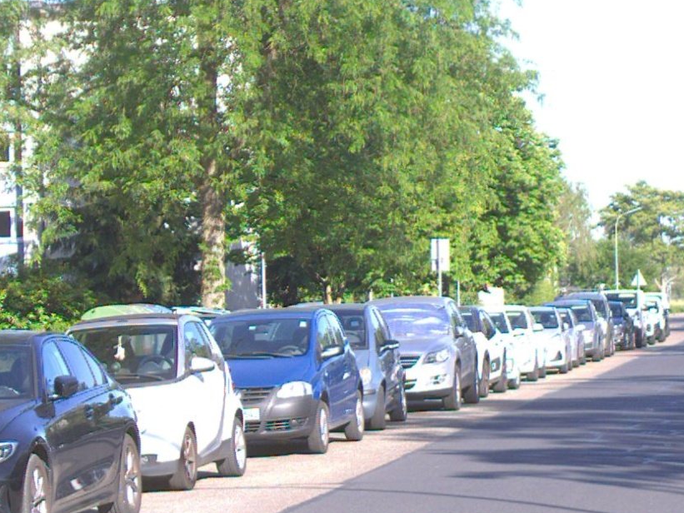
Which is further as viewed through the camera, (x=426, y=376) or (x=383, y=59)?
(x=383, y=59)

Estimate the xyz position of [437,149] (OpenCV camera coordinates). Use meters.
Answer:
(2.27, -2.52, 68.02)

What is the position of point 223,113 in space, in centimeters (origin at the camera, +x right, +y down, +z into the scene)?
(-283, -338, 6820)

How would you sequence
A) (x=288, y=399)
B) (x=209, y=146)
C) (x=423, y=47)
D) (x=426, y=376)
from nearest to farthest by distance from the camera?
(x=288, y=399), (x=426, y=376), (x=423, y=47), (x=209, y=146)

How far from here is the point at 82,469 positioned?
1866 centimetres

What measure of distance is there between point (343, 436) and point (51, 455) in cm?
1218

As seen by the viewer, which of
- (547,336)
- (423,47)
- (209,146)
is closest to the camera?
(547,336)

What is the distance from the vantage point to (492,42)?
65442mm

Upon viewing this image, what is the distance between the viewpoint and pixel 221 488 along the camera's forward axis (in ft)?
81.0

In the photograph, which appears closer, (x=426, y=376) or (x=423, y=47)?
(x=426, y=376)

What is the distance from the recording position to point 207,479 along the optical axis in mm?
24645

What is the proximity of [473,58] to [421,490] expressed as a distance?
4289 centimetres

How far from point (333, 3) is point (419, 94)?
3366 millimetres

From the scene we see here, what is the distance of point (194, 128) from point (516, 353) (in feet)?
82.3

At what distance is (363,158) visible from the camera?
70.8m

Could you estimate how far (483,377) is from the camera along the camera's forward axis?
40.4 metres

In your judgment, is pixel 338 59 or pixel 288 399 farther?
pixel 338 59

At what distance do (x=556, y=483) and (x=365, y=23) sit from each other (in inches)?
1700

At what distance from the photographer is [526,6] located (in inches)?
2769

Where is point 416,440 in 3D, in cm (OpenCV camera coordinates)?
(82, 203, 3170)

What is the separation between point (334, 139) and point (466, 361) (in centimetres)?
3873

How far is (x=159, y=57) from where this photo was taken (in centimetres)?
6884

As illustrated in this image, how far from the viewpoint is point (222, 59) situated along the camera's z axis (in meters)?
65.4
